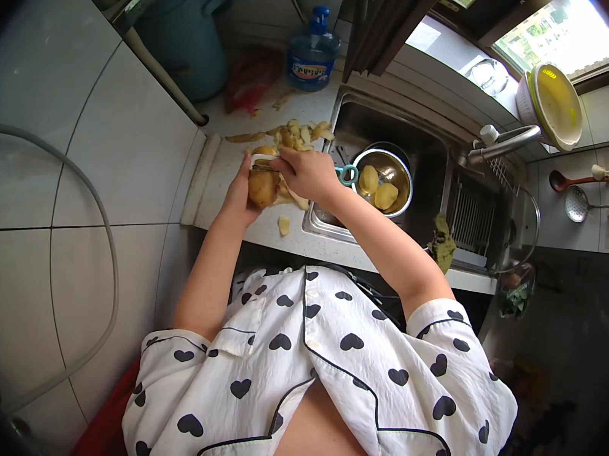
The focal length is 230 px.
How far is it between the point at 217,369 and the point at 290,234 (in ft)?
1.277

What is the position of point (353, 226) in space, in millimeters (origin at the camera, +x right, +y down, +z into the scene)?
(72, -2, 340)

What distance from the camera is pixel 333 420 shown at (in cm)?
15.1

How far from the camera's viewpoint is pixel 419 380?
0.166m

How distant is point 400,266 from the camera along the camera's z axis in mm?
303

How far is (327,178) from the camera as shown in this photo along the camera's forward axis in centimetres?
35.3

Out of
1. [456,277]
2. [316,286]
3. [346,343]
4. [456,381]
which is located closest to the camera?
[456,381]

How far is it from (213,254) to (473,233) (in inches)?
34.97

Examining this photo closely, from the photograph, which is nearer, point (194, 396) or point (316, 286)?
point (194, 396)

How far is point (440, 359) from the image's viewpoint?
179mm

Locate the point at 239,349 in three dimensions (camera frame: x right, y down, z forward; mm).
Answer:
(-69, 130, 220)

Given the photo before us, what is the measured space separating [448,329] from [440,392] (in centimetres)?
8.7

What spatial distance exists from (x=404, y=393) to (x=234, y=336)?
0.190 m

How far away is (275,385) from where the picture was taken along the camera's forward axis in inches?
6.78

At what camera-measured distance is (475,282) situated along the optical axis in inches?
23.69

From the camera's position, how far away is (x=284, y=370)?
19.2 centimetres

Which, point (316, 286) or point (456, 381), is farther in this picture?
point (316, 286)

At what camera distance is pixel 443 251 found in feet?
1.945

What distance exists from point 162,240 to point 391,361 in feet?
1.490

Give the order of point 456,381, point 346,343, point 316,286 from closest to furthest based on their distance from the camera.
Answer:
point 456,381, point 346,343, point 316,286

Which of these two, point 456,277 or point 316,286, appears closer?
point 316,286

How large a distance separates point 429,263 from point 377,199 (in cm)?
45.2

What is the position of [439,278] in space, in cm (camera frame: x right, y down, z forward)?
(18.6, 7.1, 27.9)
